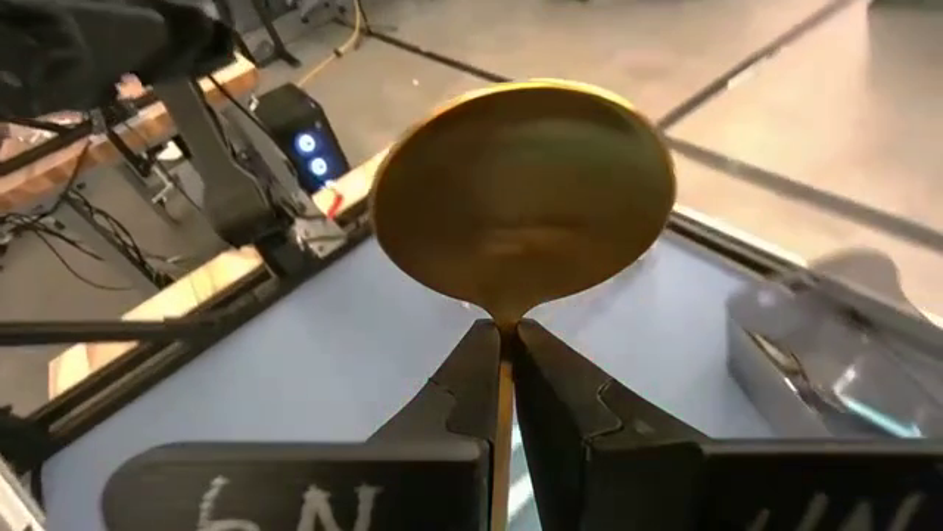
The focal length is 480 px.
[request] How much distance separates the camera from the gold spoon at column 522, row 198?
[reply] Approximately 100 mm
[request] Estimate the gold spoon at column 522, row 198's real width, not how big it looks in the image.
[reply] Approximately 58 mm
